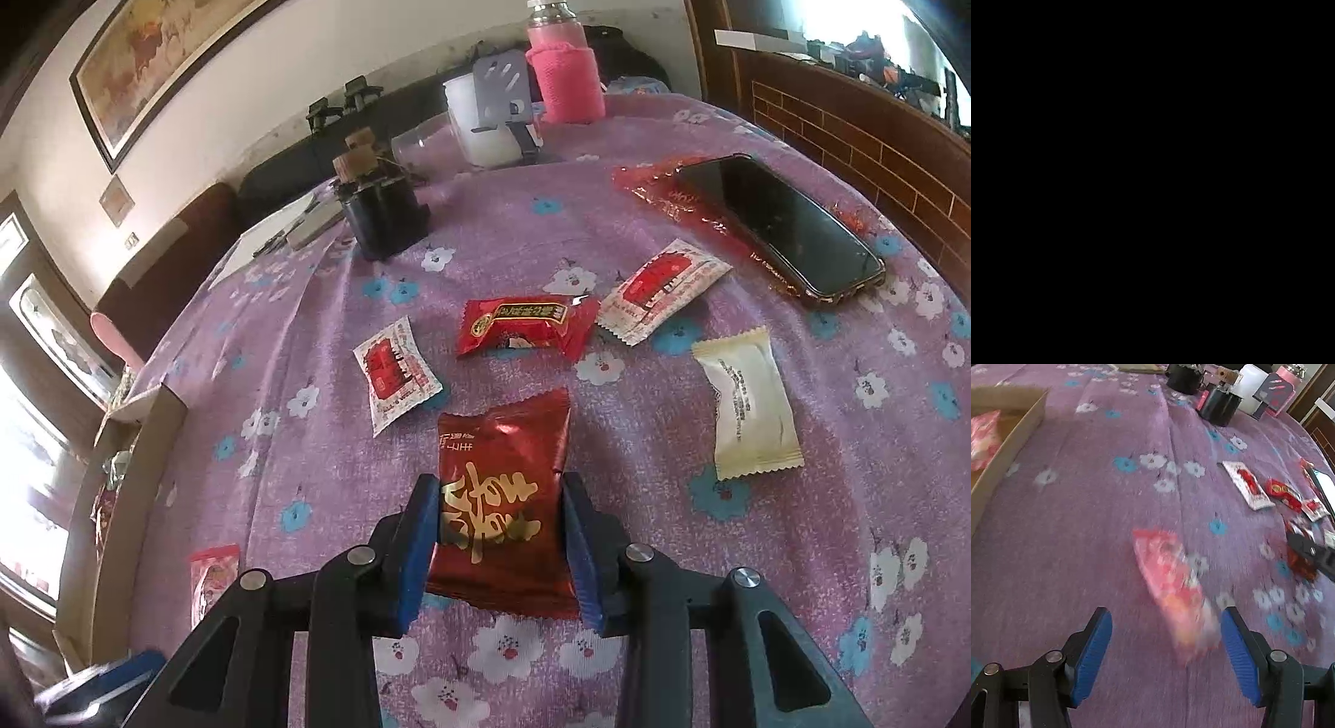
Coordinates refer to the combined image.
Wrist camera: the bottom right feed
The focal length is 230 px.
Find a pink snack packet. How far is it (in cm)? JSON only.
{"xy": [1175, 594], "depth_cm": 14.3}
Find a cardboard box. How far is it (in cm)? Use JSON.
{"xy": [992, 472], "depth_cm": 11.8}
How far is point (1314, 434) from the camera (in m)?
1.053
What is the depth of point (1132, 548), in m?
0.164
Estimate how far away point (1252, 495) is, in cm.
24.2
